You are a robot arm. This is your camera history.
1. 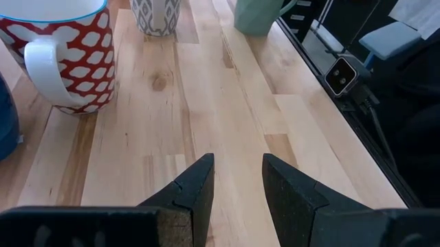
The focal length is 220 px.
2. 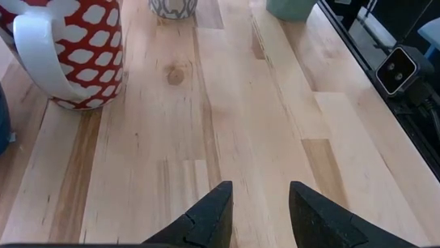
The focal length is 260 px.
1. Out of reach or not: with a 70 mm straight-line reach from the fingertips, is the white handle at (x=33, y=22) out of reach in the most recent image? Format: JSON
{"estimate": true}
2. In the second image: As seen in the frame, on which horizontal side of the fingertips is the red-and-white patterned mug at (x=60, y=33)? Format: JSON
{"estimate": "left"}
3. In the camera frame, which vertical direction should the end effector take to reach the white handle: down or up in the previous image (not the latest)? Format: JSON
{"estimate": "up"}
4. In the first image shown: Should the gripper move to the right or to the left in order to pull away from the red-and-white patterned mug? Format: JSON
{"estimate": "right"}
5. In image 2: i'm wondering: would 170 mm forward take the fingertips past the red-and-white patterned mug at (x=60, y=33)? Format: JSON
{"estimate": true}
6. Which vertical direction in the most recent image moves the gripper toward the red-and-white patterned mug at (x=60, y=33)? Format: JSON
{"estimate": "up"}
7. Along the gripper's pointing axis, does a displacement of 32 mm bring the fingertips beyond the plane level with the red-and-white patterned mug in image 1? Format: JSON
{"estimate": false}
